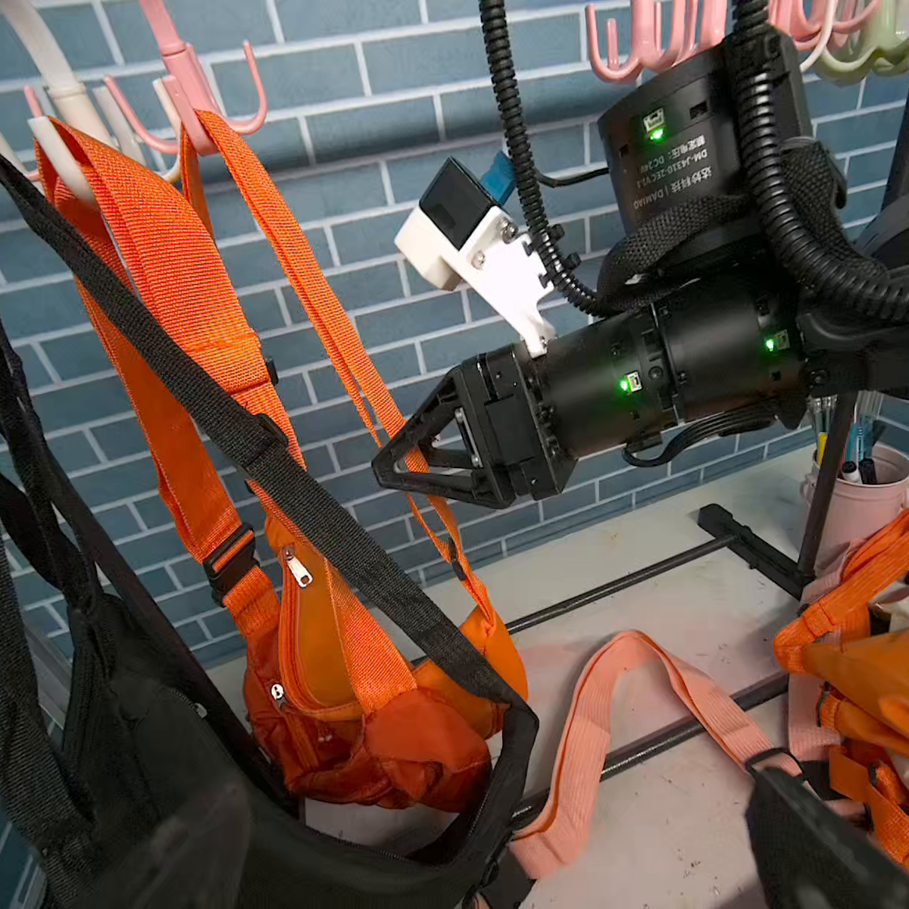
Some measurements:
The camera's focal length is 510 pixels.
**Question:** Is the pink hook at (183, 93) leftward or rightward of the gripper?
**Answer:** left

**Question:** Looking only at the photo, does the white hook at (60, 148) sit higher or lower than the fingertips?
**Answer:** higher

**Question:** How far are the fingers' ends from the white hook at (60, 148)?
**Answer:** 11.3 inches

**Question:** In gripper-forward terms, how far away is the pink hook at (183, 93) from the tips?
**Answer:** 8.6 inches

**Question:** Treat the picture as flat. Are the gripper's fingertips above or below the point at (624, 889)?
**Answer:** above

